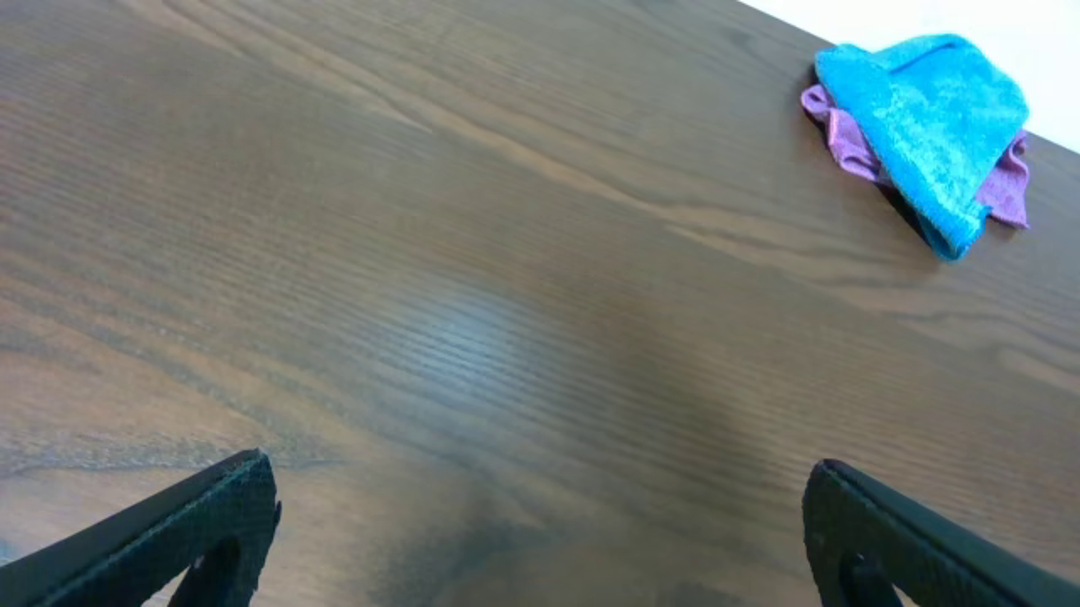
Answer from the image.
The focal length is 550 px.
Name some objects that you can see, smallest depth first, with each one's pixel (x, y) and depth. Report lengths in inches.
- blue cloth: [937, 115], 16.5 in
- purple cloth: [1004, 186], 17.6 in

